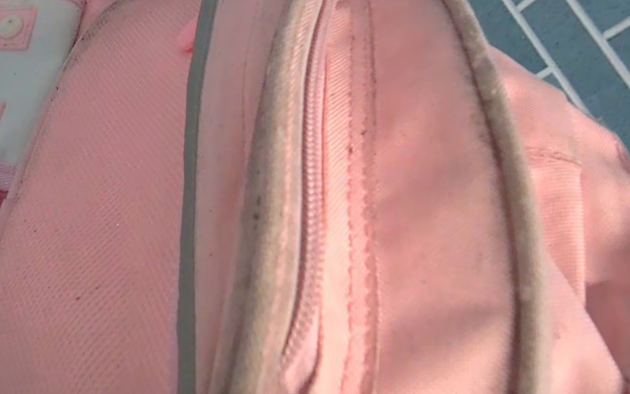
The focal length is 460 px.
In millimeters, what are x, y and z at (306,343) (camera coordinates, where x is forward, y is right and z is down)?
(100, -3, 28)

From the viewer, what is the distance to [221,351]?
0.09m

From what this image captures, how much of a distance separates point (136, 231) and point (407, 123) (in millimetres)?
79

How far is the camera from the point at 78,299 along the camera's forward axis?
12.7cm

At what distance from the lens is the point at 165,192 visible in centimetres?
12.7

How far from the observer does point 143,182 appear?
135 millimetres

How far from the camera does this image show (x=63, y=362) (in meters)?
0.12

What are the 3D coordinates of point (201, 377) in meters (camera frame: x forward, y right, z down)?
(0.100, -0.025, 0.037)

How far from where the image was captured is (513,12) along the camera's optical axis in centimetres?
50.7

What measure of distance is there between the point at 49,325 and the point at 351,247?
0.09 metres

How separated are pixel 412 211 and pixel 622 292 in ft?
0.51

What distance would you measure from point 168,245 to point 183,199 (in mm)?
12

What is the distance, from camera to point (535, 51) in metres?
0.51

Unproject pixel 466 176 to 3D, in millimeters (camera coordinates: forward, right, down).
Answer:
(111, 31, -4)

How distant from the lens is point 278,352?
3.78 inches

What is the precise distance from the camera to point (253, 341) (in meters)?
0.09
